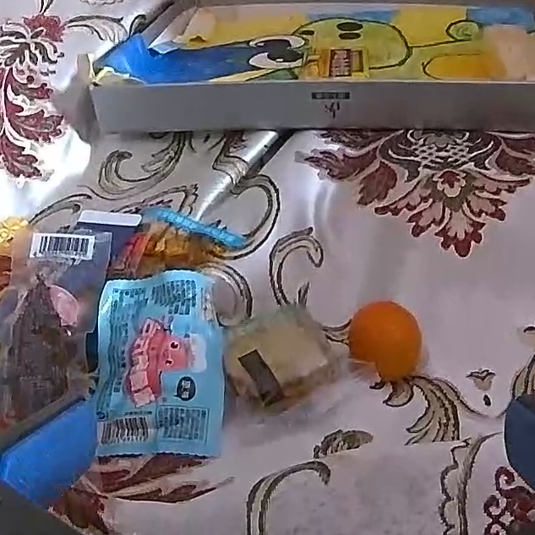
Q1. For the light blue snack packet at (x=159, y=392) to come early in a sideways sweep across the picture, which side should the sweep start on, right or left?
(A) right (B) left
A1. B

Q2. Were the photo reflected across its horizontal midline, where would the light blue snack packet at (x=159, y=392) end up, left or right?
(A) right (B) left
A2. B

